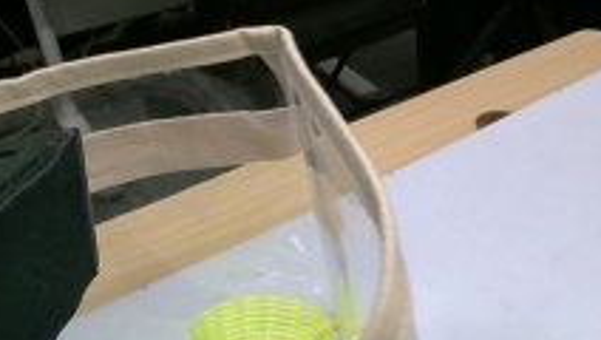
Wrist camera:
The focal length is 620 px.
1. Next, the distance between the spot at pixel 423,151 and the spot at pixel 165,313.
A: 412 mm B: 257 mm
B
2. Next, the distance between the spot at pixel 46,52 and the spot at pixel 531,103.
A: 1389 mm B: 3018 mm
A
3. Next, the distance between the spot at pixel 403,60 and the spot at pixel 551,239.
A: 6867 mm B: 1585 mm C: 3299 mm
B
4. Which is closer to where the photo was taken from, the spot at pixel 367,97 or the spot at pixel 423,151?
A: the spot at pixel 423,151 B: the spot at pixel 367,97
A
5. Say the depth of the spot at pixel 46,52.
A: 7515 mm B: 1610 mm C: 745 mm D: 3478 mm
B
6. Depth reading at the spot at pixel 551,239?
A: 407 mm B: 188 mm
A
